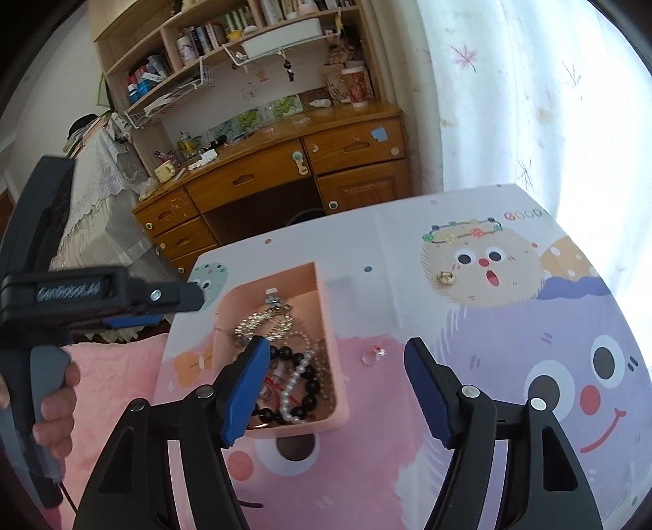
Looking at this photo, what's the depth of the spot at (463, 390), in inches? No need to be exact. 3 inches.
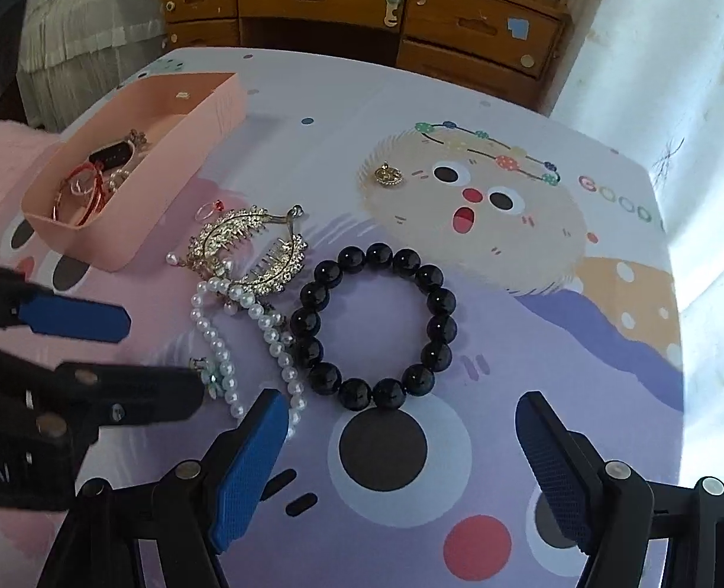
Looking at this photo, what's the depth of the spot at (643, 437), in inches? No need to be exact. 6 inches.
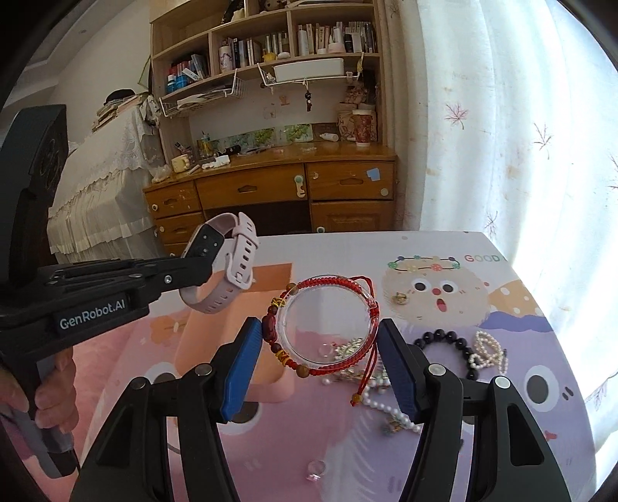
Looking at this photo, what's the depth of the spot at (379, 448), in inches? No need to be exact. 7 inches.
